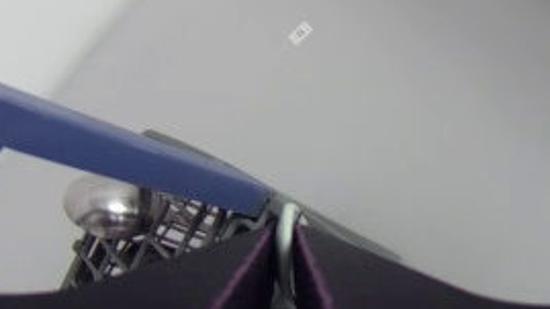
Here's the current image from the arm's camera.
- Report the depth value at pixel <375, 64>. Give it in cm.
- In this image, the depth of pixel <375, 64> is roughly 29.0 centimeters.
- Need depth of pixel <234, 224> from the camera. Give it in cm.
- Measured from the camera, pixel <234, 224> is 14.4 centimeters away.
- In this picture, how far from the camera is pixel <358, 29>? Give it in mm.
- Pixel <358, 29> lies at roughly 309 millimeters from the camera.
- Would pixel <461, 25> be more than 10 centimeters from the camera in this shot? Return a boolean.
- true
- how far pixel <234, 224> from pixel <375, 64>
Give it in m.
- The estimated distance from pixel <375, 64> to pixel <234, 224> is 0.183 meters.
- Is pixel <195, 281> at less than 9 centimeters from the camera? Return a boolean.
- true
